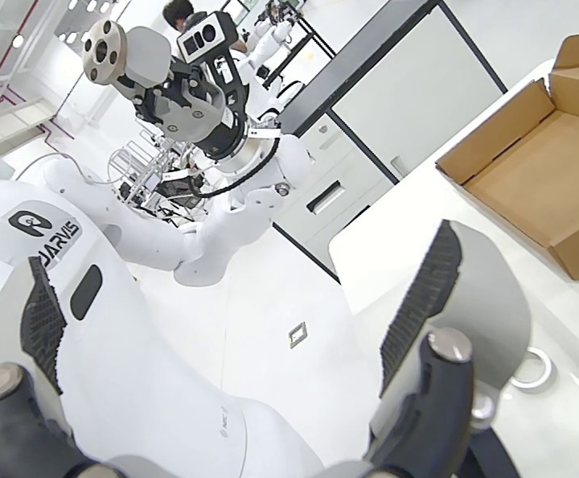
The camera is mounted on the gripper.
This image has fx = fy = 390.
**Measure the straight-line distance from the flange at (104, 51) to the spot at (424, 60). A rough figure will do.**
910 millimetres

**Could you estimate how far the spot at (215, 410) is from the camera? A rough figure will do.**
448 millimetres

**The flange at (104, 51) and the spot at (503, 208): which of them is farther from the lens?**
the spot at (503, 208)

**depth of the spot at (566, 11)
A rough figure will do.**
2193 millimetres

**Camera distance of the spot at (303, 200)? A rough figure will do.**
1231 millimetres

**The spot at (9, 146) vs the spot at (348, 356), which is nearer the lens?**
the spot at (348, 356)

